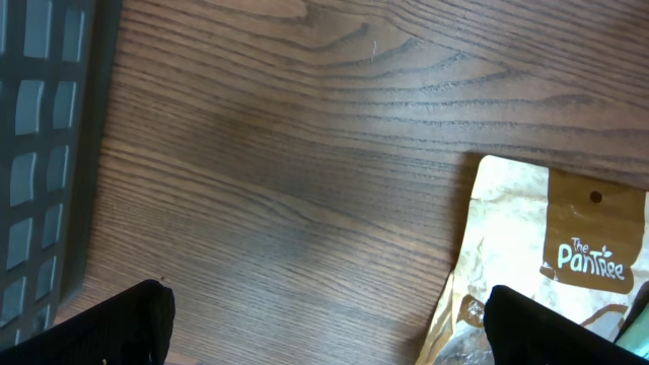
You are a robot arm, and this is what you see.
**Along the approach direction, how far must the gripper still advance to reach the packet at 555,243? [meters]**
Approx. 0.085m.

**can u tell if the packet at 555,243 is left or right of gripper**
Right.

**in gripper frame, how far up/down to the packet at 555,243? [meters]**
Down 0.044m.

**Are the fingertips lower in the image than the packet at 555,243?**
Yes.

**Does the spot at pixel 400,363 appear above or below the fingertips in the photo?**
Below.

